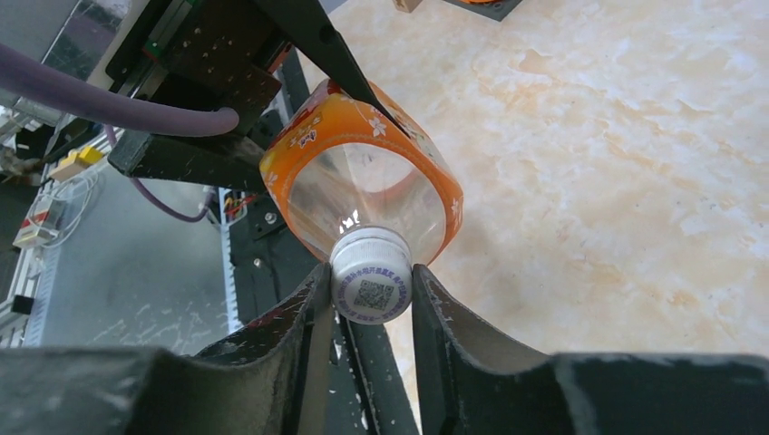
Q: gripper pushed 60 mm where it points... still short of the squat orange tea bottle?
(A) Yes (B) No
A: B
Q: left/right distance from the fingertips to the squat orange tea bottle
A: left: 5 mm
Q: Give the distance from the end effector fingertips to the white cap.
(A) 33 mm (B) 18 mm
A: B
